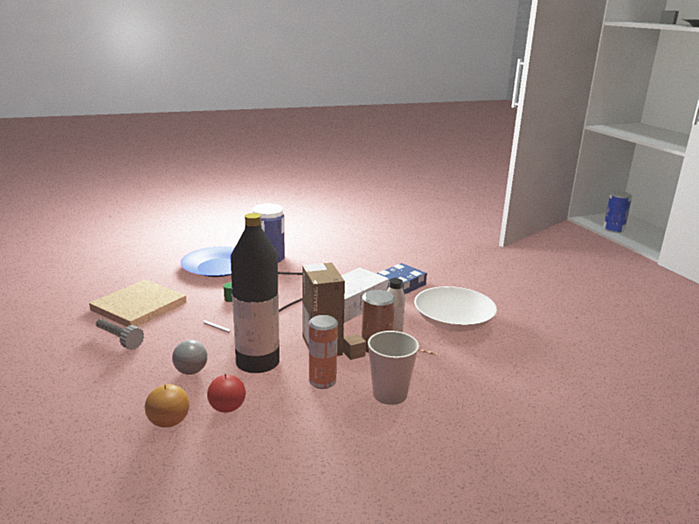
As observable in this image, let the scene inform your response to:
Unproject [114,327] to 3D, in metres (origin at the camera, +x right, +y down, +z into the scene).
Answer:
(-0.490, 0.136, 1.278)

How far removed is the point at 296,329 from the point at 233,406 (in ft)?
1.066

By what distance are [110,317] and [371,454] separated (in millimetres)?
708

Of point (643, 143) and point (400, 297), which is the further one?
point (643, 143)

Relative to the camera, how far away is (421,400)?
1131 mm

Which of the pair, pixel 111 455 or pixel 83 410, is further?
pixel 83 410

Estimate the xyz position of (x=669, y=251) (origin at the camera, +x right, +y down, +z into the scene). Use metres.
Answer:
(0.895, -0.031, 1.711)

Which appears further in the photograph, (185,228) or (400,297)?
(185,228)

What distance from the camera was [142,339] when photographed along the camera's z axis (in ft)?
4.177

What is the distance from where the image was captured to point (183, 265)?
160.0 centimetres

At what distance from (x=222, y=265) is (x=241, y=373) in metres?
0.523

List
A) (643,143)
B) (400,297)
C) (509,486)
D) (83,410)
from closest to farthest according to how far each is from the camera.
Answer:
(509,486) < (83,410) < (400,297) < (643,143)

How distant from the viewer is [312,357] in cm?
113.1

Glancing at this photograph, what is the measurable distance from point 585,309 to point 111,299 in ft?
3.704

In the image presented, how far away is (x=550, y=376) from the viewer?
1.215 meters

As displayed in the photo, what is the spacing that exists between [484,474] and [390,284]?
463 millimetres

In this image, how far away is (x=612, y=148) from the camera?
2.047 metres

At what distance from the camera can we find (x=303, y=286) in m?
1.267

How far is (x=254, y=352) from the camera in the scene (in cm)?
117.6

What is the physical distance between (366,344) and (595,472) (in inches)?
19.27

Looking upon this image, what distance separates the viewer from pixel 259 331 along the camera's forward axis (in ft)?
3.804

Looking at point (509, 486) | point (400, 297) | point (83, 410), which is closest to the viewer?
point (509, 486)

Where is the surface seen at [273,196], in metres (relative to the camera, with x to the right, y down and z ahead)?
(-0.281, -0.242, 2.246)
